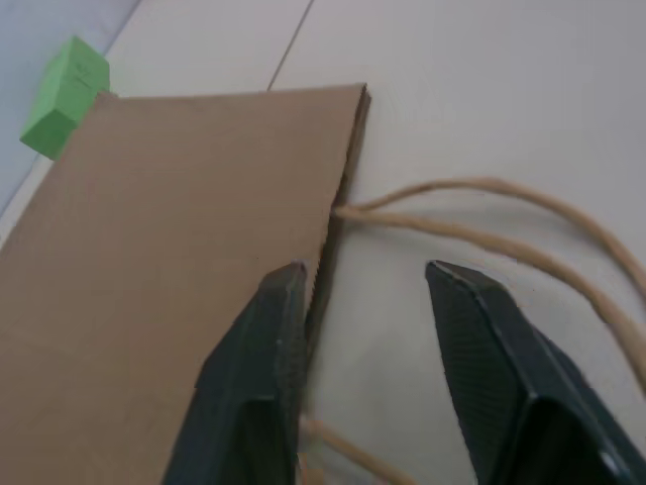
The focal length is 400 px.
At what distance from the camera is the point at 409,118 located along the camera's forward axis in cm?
14.8

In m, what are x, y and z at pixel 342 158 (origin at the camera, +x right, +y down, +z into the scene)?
(0.007, -0.032, 0.146)

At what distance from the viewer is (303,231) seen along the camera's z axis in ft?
0.45

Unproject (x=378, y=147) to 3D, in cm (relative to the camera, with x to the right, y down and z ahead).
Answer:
(2.1, -3.6, 14.9)

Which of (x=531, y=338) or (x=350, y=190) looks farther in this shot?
(x=350, y=190)

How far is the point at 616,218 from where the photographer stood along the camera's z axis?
3.76 inches

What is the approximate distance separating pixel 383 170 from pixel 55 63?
38.6cm

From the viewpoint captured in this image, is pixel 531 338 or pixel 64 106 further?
pixel 64 106

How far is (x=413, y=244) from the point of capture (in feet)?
0.39

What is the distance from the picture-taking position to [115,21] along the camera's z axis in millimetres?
434

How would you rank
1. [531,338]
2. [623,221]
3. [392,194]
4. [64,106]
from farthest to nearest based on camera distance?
[64,106]
[392,194]
[623,221]
[531,338]

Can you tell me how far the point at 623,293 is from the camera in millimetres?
85

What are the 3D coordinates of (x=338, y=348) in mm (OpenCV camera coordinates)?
(4, 30, 114)

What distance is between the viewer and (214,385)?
0.06 meters

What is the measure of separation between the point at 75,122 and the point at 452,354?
1.087 feet

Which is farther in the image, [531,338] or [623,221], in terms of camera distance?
[623,221]

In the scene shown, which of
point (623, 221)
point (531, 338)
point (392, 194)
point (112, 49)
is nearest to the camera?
point (531, 338)

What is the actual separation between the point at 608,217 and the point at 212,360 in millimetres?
97

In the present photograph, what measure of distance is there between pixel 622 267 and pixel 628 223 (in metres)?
0.01

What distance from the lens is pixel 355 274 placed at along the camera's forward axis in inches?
4.92

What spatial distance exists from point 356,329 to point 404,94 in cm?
9.7

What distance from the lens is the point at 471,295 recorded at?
7.3 centimetres
